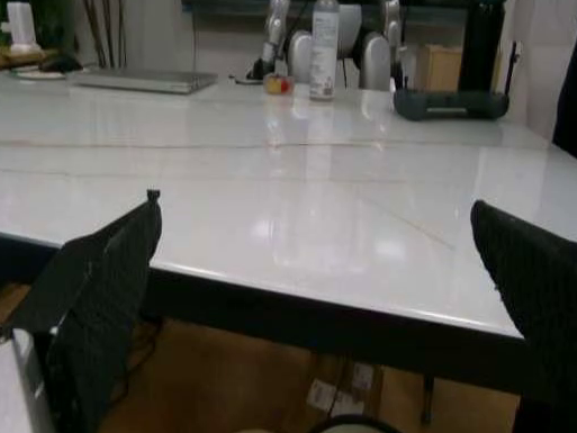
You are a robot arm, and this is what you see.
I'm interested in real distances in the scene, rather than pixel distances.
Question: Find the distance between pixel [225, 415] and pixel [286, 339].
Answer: Best guess: 1.039 m.

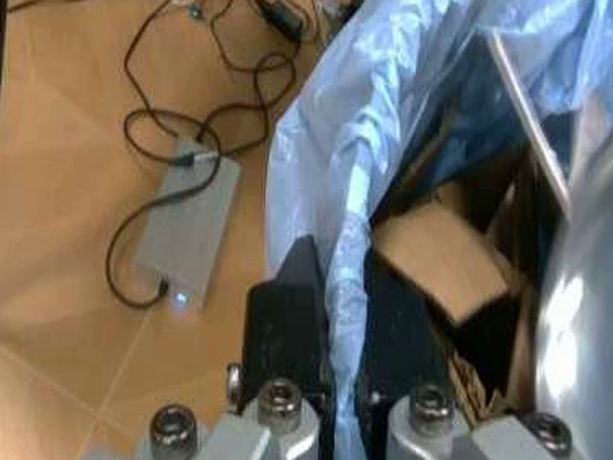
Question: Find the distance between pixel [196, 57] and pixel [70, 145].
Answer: Best guess: 0.347 m.

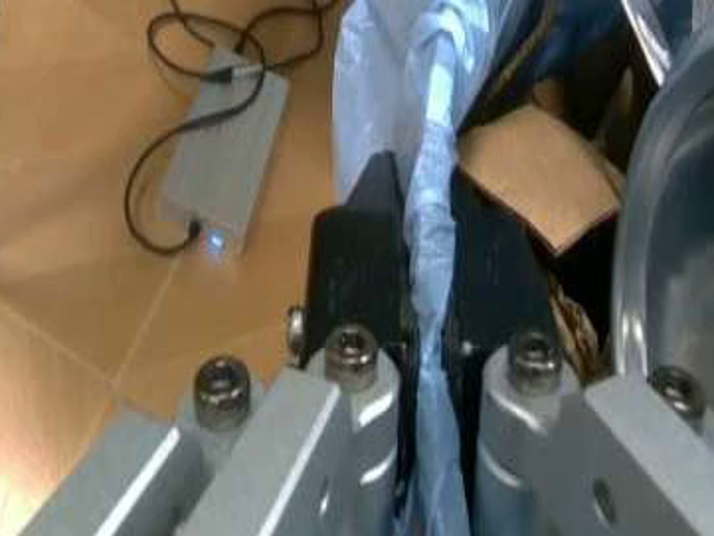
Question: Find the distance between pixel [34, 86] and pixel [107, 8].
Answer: Best guess: 0.169 m.

